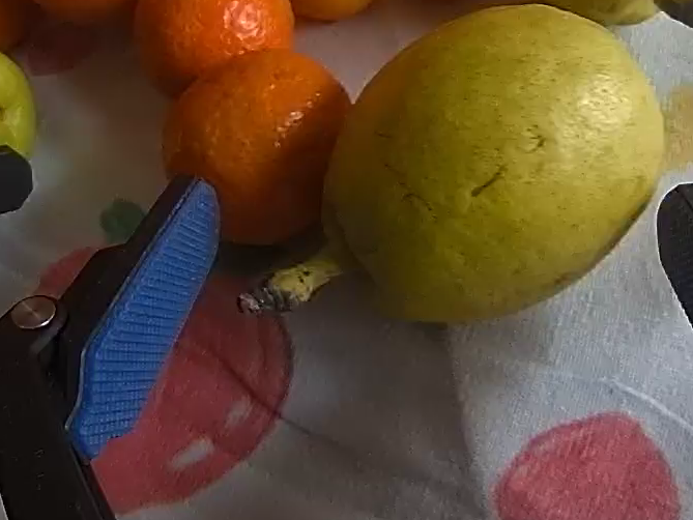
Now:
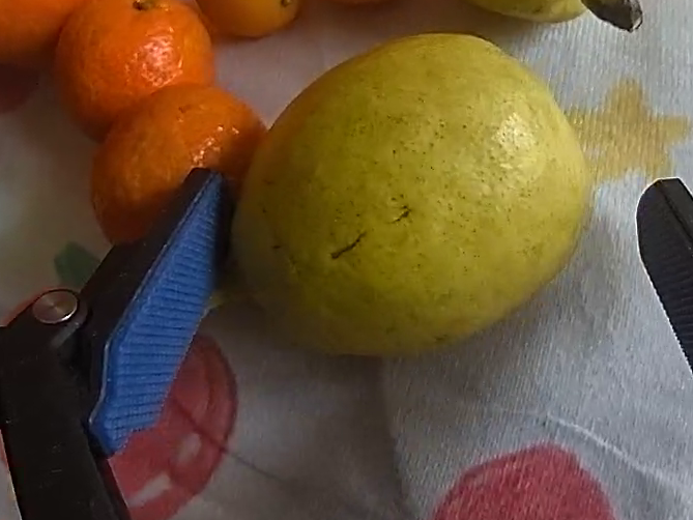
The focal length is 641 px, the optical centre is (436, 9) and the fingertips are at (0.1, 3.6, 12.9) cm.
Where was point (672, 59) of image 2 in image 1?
out of view
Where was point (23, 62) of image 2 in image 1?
[90, 21]
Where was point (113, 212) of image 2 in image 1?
[183, 166]
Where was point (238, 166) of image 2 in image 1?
[325, 135]
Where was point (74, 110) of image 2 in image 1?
[155, 60]
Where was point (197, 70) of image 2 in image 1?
[283, 40]
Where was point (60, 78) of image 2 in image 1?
[141, 30]
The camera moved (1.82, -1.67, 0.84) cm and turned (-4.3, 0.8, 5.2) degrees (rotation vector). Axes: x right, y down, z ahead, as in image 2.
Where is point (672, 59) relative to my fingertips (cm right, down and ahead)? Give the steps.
Same point in image 1: out of view, so can't triangulate
Depth by eye ~ 16.0 cm
Right of the camera ~ 6.2 cm
Down from the camera ~ 1.3 cm
Offset = (right, down, depth) - fingertips = (6.2, 1.3, 16.0) - (0.1, 3.6, 12.9) = (6.1, -2.3, 3.1) cm
Is that point where the fingertips would close? no
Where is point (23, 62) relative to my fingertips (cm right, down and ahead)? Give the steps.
Same point in image 1: (90, 21)
Lens distortion: too large to triangulate
Depth by eye ~ 16.8 cm
Right of the camera ~ -12.8 cm
Down from the camera ~ 1.7 cm
Offset = (right, down, depth) - fingertips = (-12.8, 1.7, 16.8) - (0.1, 3.6, 12.9) = (-12.9, -1.9, 3.9) cm
Is that point where the fingertips would close? no
